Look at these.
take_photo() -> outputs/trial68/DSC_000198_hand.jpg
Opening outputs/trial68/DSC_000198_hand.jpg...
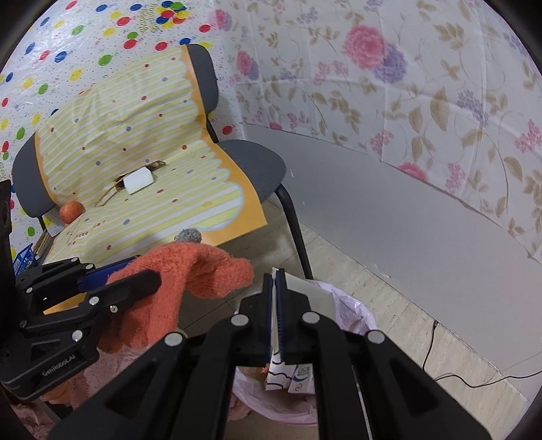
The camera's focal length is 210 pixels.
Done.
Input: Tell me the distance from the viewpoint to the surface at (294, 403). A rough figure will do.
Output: around 294 mm
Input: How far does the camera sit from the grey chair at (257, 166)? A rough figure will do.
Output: around 347 mm
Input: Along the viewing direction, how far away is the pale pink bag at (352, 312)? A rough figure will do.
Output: around 342 mm
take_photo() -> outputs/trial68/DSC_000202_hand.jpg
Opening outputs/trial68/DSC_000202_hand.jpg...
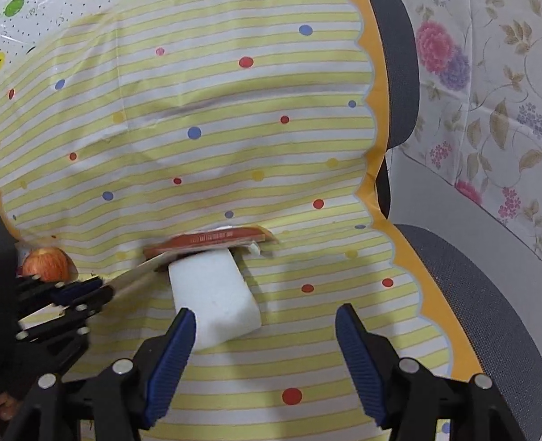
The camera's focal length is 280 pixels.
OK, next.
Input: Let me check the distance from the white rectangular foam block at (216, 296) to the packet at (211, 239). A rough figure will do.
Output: around 99 mm
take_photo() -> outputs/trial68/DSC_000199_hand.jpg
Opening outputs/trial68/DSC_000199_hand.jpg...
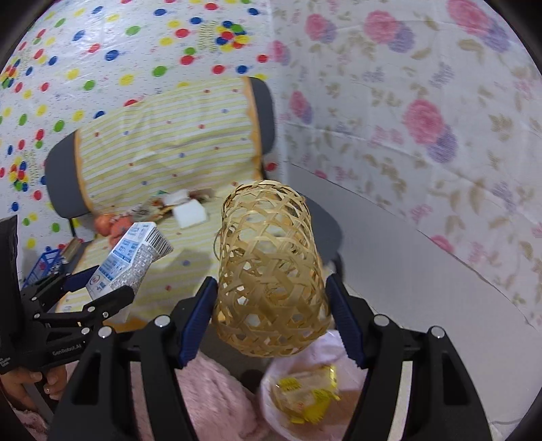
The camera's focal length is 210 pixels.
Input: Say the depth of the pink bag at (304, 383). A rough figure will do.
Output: around 364 mm
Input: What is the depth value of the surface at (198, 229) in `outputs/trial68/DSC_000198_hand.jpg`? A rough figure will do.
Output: around 279 mm
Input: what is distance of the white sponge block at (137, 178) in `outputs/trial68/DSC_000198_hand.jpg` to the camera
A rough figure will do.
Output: around 393 mm
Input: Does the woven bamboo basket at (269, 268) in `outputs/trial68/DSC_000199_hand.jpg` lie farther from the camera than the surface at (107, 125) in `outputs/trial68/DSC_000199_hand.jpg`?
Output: no
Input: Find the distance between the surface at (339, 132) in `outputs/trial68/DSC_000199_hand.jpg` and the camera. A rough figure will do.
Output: around 582 mm
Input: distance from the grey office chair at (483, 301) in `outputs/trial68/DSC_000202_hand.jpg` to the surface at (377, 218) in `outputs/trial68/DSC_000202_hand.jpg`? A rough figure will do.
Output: around 184 mm
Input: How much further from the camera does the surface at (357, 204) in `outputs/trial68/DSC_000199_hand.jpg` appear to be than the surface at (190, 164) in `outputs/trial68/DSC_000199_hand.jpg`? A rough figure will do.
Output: around 98 mm
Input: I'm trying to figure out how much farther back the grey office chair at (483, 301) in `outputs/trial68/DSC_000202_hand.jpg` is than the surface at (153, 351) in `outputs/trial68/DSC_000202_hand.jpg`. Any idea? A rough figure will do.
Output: around 117 mm
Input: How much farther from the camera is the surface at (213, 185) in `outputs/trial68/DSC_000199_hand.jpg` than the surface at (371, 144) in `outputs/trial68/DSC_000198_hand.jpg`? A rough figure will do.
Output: 174 mm
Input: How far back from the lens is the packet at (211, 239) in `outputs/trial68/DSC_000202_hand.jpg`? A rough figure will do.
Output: around 319 mm
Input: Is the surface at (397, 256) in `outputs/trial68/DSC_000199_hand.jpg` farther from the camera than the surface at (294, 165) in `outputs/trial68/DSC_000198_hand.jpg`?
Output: no
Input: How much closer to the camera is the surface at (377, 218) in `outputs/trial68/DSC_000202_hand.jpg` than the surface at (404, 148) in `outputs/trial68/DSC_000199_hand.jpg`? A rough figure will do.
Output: 53 mm
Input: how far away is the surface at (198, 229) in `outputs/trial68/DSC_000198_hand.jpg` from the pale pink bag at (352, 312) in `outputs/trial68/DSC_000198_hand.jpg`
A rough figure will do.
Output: around 301 mm
